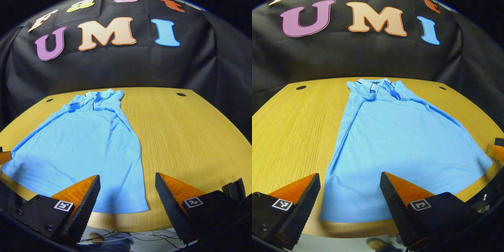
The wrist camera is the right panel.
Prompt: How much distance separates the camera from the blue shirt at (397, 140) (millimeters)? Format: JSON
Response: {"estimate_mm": 259}

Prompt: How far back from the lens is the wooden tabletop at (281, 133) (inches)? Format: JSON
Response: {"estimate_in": 9.0}

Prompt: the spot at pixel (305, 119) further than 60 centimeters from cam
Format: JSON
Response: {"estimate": false}

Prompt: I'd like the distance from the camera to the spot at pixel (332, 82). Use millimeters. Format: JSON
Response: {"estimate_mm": 546}

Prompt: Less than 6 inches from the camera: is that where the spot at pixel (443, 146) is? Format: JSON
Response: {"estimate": false}

